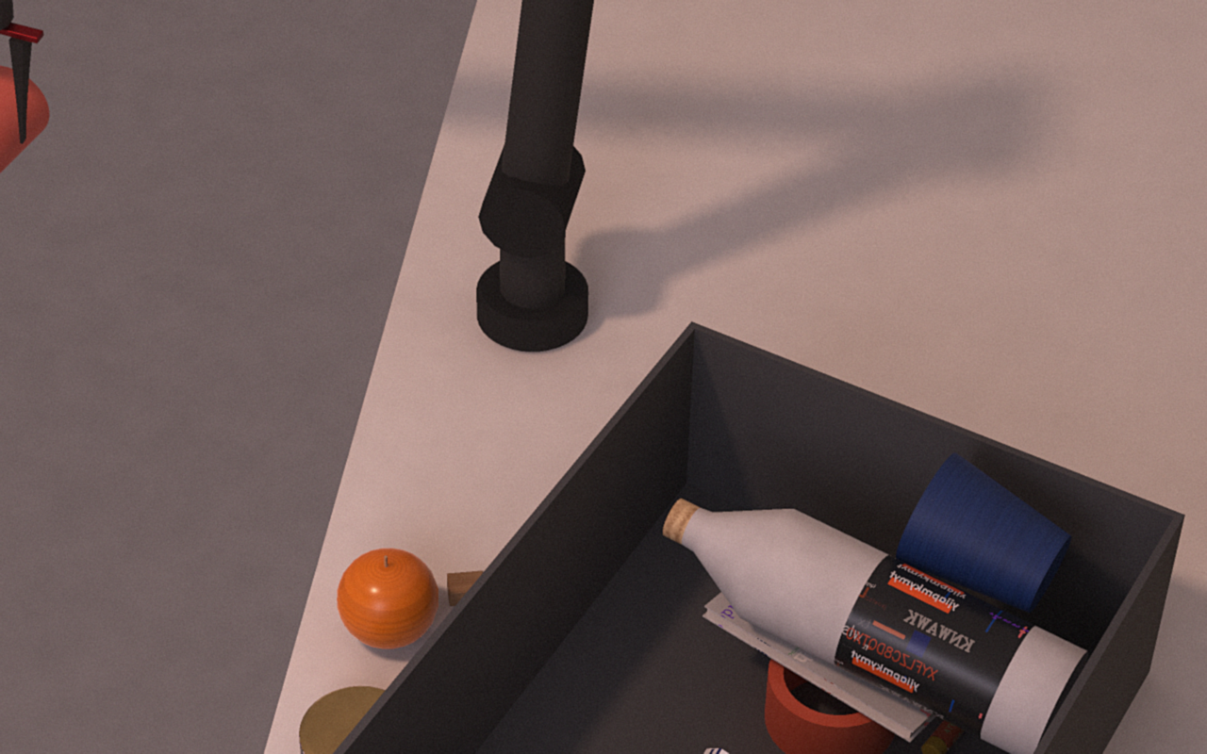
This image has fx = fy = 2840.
Measured in 3D, the distance from the bottle located at column 884, row 621 to the cup located at column 983, row 537 is 0.09 m.
In this image, the depth of the cup located at column 983, row 537 is roughly 1.99 m.
Between pixel column 1000, row 74 and the bottle located at column 884, row 621, the one that comes first in depth is the bottle located at column 884, row 621.
From the viewpoint of this photo, pixel column 1076, row 537 is 2.08 m away.
Pixel column 945, row 690 sits 1.97 m from the camera.
By my estimate, pixel column 699, row 516 is 2.06 m from the camera.
Comparing how far pixel column 334, row 106 and pixel column 1169, row 511 are from the camera, the nearer is pixel column 1169, row 511.
